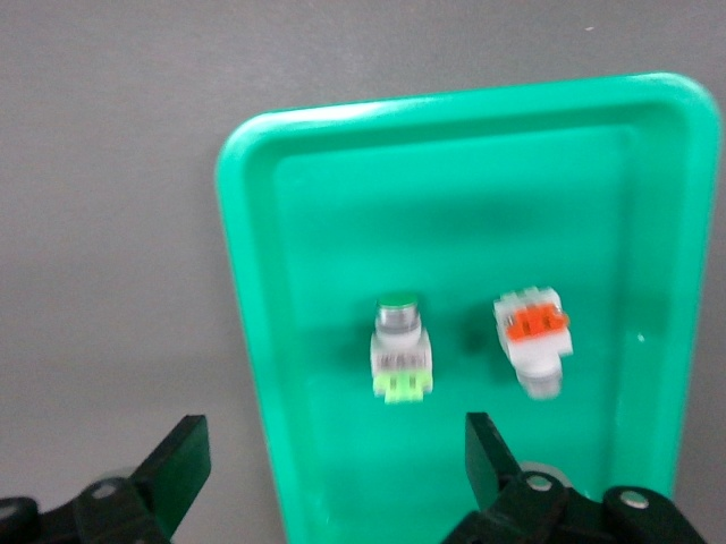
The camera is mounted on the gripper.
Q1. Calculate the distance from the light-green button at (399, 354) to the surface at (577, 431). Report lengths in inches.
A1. My estimate is 5.9 inches.

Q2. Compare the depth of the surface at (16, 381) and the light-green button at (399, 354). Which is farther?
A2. the surface at (16, 381)

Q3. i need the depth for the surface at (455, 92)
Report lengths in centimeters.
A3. It's 22.4 centimeters away.

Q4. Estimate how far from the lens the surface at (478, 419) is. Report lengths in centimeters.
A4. Maybe 14.2 centimeters.

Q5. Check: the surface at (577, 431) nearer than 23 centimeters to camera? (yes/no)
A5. no

